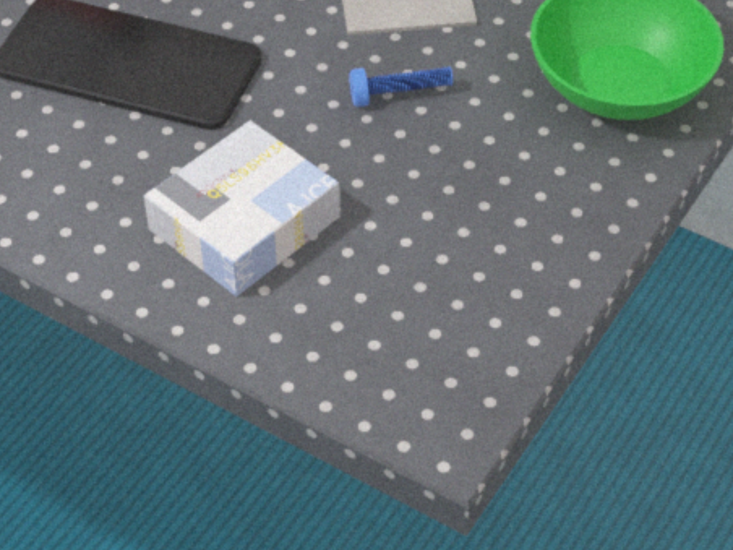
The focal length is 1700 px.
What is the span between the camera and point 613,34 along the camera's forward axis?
42.28 inches

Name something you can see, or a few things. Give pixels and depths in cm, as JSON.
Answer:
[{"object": "bolt", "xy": [394, 83], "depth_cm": 103.8}, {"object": "bowl", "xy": [626, 46], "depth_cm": 107.3}]

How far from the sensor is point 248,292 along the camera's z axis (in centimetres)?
95.0

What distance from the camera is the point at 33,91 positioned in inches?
41.53

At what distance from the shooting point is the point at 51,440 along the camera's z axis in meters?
1.735

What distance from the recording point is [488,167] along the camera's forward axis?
3.317ft

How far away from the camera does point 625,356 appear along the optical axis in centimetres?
179.8

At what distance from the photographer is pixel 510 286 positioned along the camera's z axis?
3.123ft
